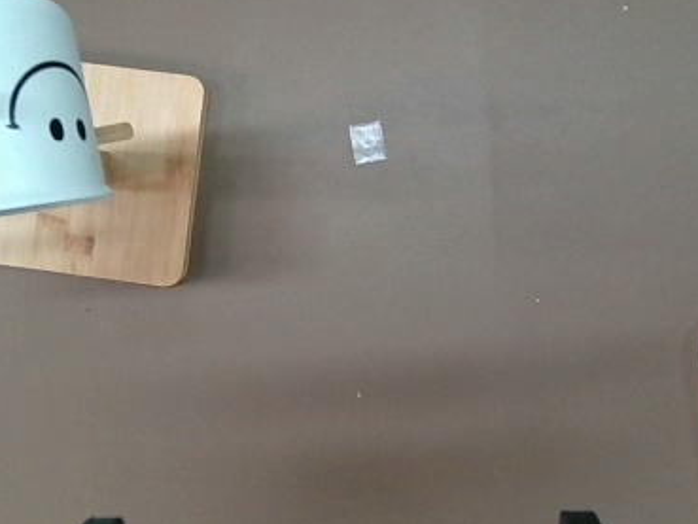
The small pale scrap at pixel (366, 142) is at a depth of 55.4 cm.
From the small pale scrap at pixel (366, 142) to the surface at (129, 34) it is 19.9 cm.
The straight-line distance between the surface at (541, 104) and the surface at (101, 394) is 40.4 cm.
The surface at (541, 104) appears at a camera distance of 54.0 cm.
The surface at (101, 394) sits 58.1 cm from the camera.
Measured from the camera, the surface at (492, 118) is 54.4 cm away.
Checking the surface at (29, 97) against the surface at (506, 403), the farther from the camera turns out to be the surface at (506, 403).
